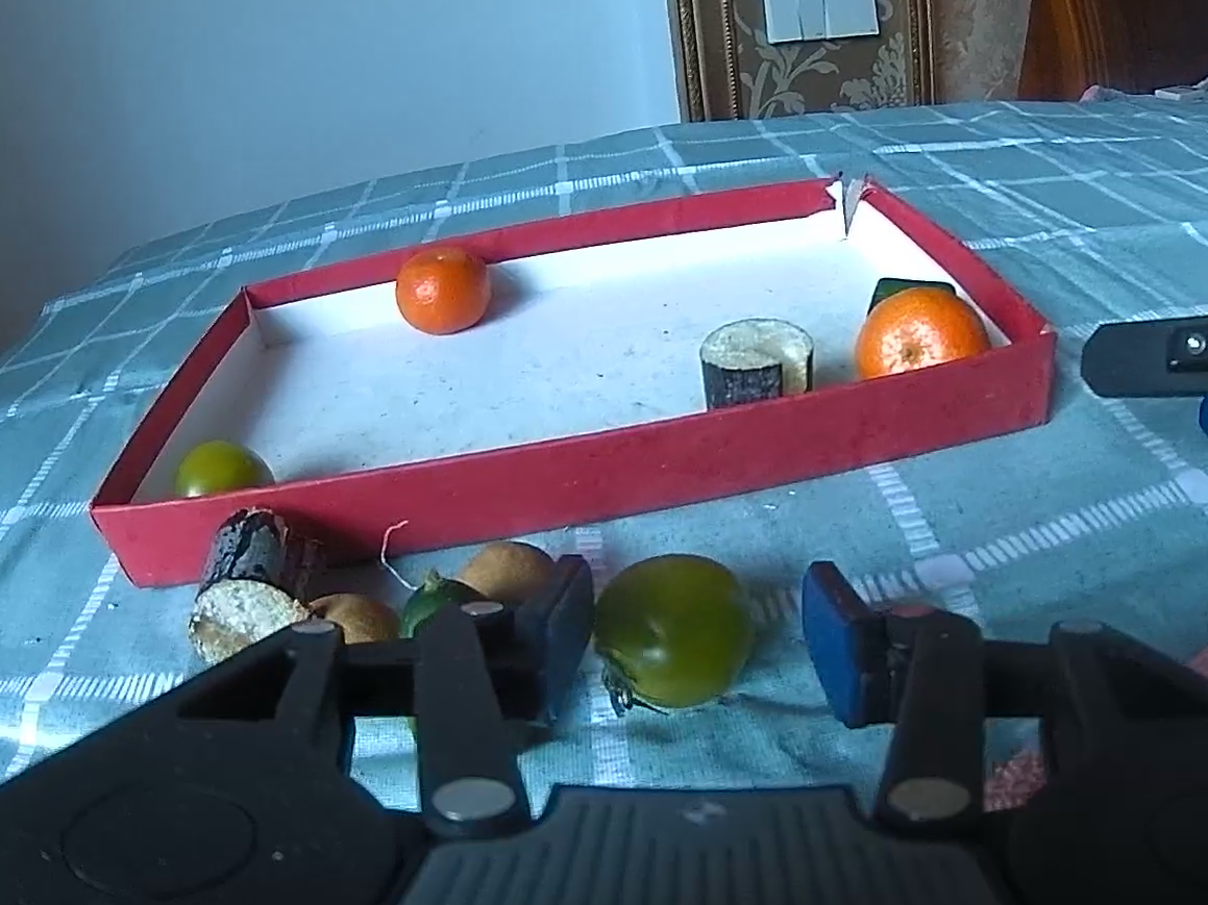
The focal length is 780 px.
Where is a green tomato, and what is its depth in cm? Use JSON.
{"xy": [670, 628], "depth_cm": 14.8}
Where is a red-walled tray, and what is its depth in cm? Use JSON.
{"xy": [566, 411], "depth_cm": 27.5}
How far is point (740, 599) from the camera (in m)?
0.157
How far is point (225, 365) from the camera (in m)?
0.303
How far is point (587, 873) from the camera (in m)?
0.051
